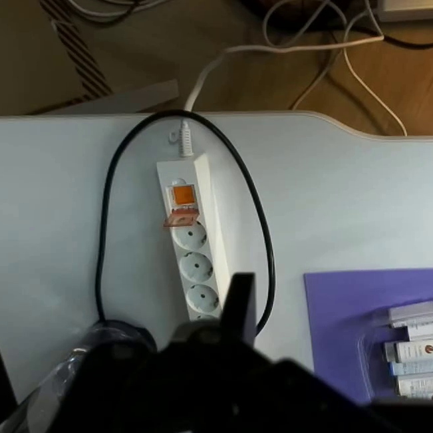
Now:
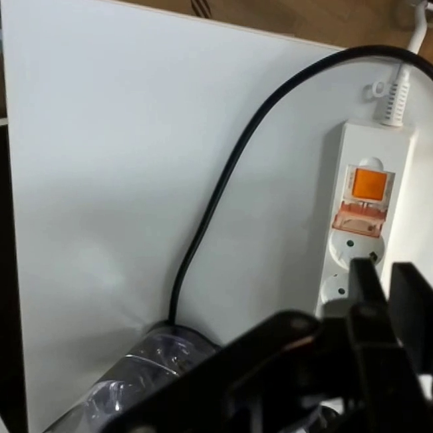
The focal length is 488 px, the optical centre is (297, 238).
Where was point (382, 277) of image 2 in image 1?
[212, 249]
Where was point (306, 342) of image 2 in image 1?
on the gripper
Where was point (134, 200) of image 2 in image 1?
[52, 243]
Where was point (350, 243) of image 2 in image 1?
[190, 233]
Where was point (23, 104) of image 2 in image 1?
out of view
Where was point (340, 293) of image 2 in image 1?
[196, 267]
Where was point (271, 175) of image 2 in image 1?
[133, 203]
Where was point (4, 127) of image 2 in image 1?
out of view
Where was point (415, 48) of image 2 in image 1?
[189, 107]
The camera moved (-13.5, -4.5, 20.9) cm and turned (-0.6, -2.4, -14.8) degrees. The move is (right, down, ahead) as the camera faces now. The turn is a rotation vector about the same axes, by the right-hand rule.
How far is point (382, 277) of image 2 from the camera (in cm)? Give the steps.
In image 1: (212, 249)
Lens distortion: small
With the camera's turn undone = (212, 249) rotated by (0.6, 2.4, 14.8) degrees = (233, 225)
Shift in x = 233 - 382 = -149 px
Pixels from centre = 233 - 297 = -64 px
Depth = (focal length * move right - pixels from centre * move ahead) / shift = (488 * (-13.5) - (-64) * 20.9) / (-149) = (-6588 - (-1337.6)) / (-149) = -5250.4 / (-149) = 35.2 cm
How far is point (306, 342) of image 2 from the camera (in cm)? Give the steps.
In image 1: it moves with the camera, so can't triangulate
Depth: about 11.4 cm
